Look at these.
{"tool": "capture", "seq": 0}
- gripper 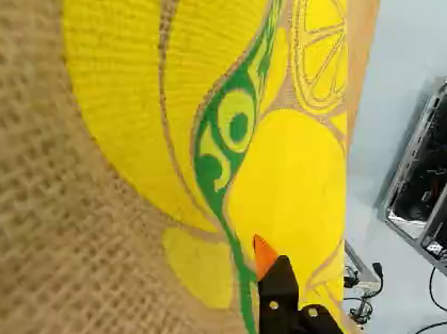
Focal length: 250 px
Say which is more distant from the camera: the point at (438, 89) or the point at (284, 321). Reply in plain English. The point at (438, 89), it's more distant.
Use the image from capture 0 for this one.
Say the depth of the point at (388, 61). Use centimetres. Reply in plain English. The point at (388, 61) sits about 89 cm away.
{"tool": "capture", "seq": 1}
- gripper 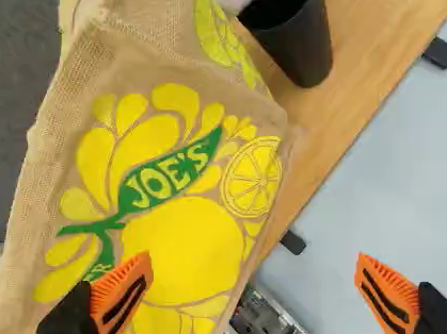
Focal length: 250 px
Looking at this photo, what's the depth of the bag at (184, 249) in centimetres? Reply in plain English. I'd estimate 35 cm.
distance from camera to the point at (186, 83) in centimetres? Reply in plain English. Its depth is about 24 cm.
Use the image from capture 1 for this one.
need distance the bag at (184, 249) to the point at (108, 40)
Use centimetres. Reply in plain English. Roughly 26 cm.
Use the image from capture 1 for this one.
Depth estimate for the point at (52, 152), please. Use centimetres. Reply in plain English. Approximately 23 cm.
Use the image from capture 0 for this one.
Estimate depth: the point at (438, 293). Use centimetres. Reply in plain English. Close to 111 cm.
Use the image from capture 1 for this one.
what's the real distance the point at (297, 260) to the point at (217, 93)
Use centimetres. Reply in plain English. Somewhere around 97 cm.
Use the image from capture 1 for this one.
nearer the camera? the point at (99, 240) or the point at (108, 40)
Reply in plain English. Going with the point at (108, 40).
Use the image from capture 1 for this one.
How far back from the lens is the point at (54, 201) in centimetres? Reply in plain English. Roughly 24 cm.
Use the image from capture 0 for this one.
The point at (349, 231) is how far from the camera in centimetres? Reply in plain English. Around 105 cm.
